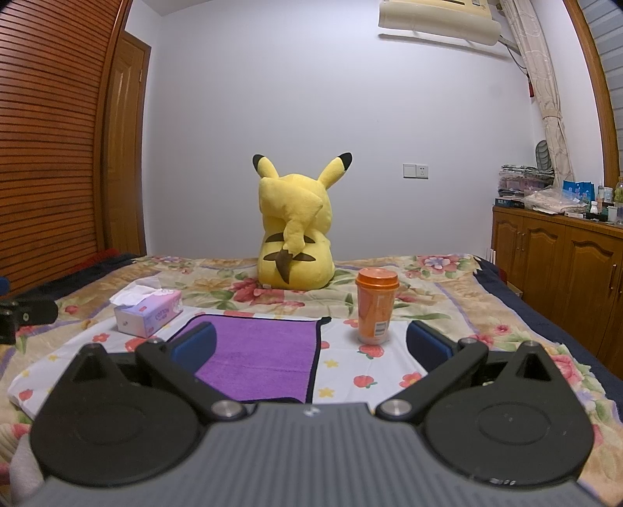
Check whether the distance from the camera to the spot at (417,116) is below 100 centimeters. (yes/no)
no

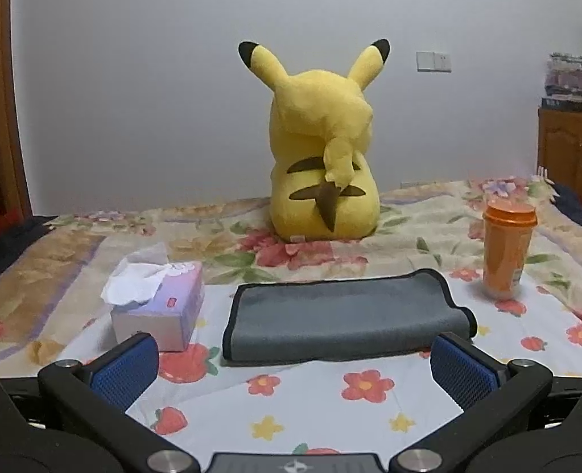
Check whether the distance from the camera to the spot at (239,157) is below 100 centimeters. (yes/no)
no

